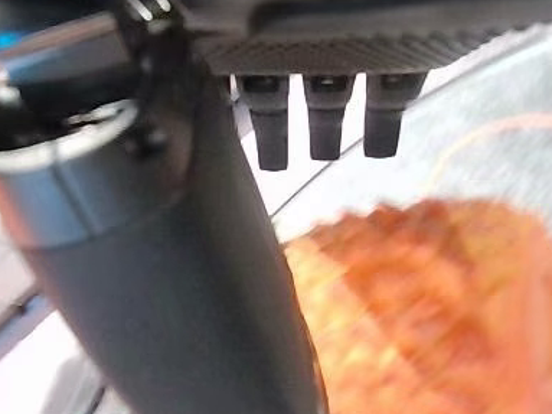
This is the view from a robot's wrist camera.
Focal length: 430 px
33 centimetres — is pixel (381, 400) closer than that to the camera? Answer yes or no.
yes
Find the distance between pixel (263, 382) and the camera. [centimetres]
6.8
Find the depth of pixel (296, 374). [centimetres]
7.4
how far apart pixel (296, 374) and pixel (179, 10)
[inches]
2.3
